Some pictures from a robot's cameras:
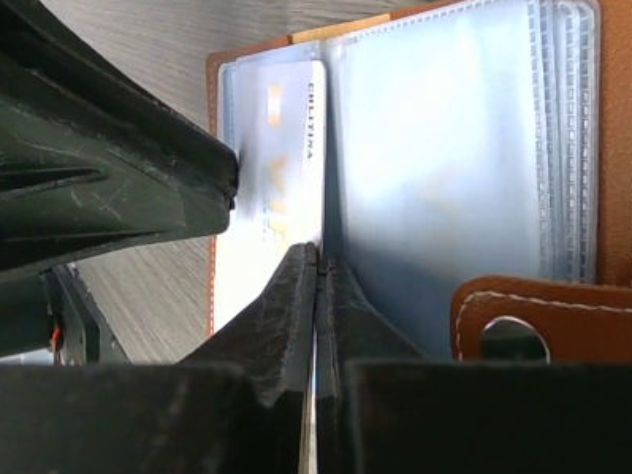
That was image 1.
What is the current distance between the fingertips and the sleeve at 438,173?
4.3 centimetres
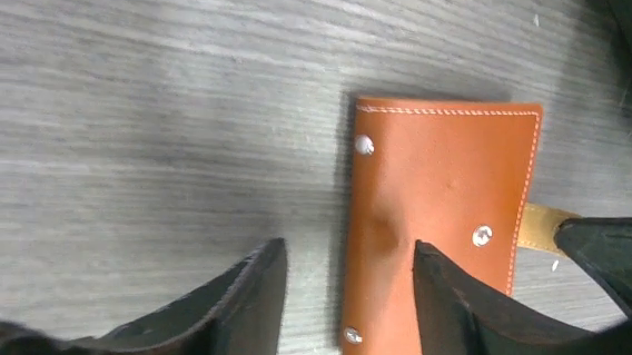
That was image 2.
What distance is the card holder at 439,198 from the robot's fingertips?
4.1 centimetres
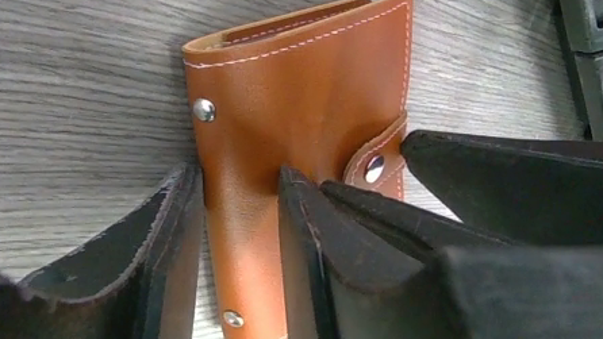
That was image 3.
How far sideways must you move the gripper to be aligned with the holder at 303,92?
Right: 1.8 centimetres
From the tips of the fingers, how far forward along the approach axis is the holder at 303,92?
1.4 centimetres
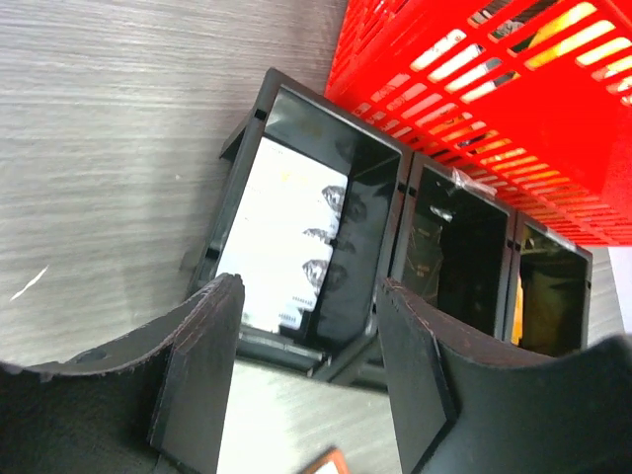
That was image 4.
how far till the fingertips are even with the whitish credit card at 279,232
11.4 centimetres
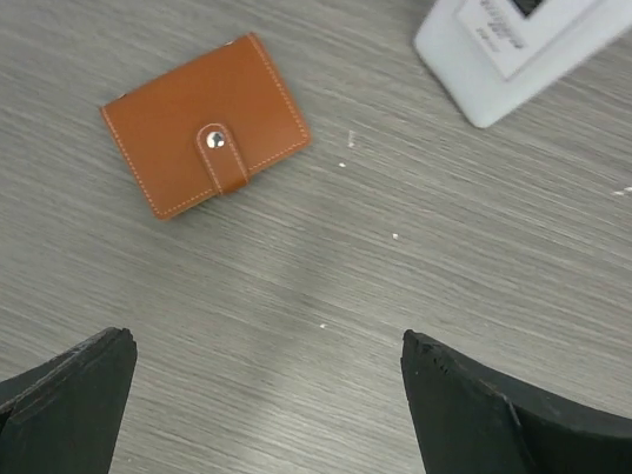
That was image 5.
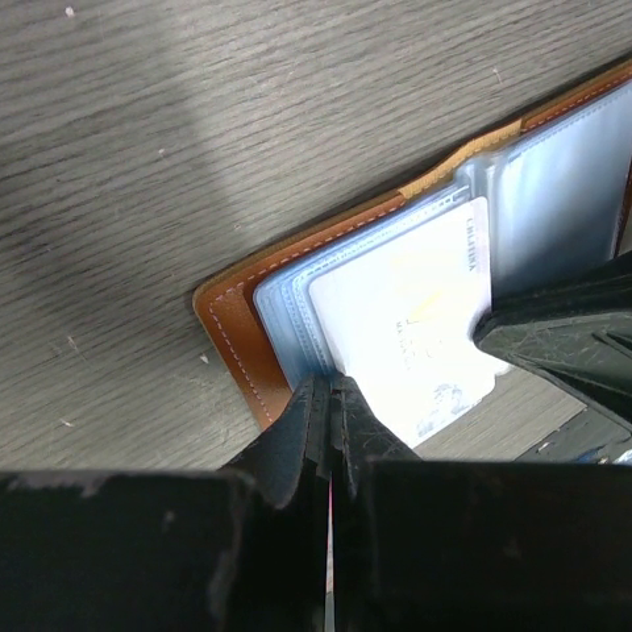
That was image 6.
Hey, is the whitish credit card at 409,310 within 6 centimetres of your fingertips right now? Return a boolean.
True
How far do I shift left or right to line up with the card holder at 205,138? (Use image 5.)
Left: 3.6 centimetres
